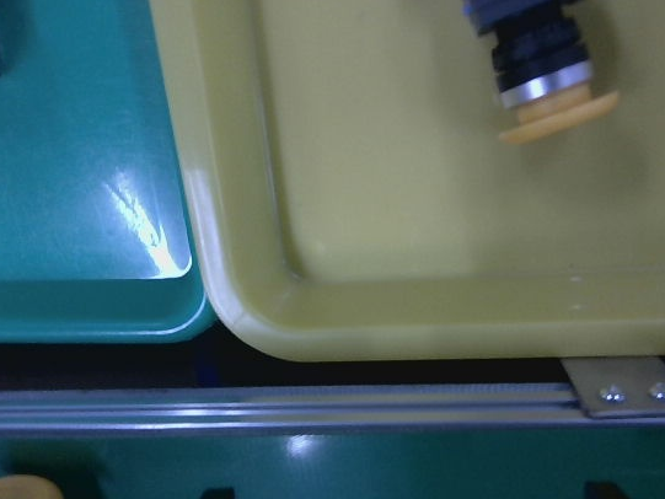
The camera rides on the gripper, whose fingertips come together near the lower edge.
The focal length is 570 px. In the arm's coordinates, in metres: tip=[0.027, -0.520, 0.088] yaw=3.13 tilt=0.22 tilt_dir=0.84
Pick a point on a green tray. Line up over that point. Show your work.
Green tray: pixel (81, 246)
Going straight down, the gripper lands at: (411, 453)
Gap right in the picture: about -0.147 m
Gap up in the picture: about 0.054 m
Picture right, in the arm's axes = (cos(yaw), sin(yaw)) = (cos(3.13), sin(3.13)) = (-1.000, 0.012)
Picture up, in the arm's axes = (-sin(yaw), cos(yaw)) = (-0.012, -1.000)
Move = gap right * picture right + gap up * picture up = -0.147 * (-1.000, 0.012) + 0.054 * (-0.012, -1.000) = (0.146, -0.056) m
Target = tip + move = (0.027, -0.520) + (0.146, -0.056) = (0.173, -0.576) m
Length of the move = sqrt(0.146^2 + (-0.056)^2) = 0.156 m
Already lined up (within 0.02 m)? 0.156 >= 0.02, so no
